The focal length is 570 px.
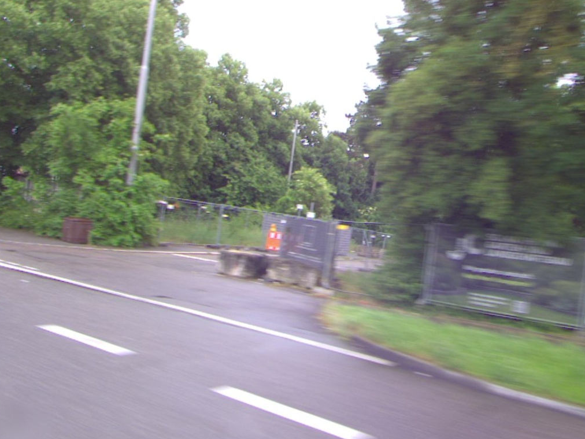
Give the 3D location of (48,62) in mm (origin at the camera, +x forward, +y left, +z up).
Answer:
(23995, 9539, 5944)

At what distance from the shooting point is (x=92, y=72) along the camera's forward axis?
2387 cm

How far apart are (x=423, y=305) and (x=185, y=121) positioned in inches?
856

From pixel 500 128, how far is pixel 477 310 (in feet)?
12.7

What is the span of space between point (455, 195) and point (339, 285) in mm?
7536

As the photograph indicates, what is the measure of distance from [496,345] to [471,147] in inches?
221

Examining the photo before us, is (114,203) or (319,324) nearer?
(319,324)

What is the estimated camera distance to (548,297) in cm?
1133

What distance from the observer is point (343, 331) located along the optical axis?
358 inches

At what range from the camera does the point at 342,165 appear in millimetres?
58037

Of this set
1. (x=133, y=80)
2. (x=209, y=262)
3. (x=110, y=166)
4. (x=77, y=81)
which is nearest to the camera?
(x=209, y=262)

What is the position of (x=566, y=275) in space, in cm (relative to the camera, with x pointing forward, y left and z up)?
(1117, -565, -109)

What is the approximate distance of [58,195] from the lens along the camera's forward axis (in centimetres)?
2155

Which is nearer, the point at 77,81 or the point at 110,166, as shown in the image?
the point at 110,166

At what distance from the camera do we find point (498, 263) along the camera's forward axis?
12034mm

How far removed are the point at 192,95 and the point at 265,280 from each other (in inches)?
670

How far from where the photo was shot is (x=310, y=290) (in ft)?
53.0

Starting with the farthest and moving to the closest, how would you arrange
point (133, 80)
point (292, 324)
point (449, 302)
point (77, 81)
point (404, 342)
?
point (133, 80), point (77, 81), point (449, 302), point (292, 324), point (404, 342)

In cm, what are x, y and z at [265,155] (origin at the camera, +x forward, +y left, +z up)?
(5449, 241, 574)

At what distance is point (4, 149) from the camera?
27.5 meters

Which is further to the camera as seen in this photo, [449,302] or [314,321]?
[449,302]

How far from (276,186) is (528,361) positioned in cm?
4142

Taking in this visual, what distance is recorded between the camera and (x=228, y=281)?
15711mm
